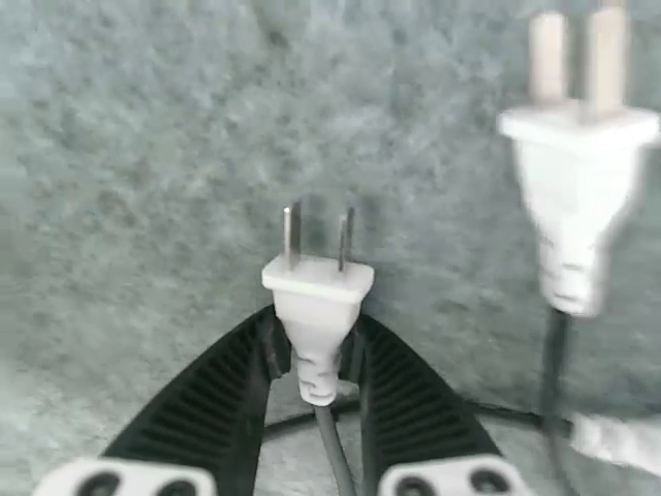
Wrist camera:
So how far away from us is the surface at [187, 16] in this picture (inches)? Approx. 3.8 in
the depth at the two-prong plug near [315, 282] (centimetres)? Approx. 10.2 cm
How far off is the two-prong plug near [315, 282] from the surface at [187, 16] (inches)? Approx. 2.4 in
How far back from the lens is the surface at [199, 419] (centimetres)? Approx. 8.7 cm
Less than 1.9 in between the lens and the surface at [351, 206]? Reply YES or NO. NO
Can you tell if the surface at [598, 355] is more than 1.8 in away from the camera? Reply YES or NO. YES
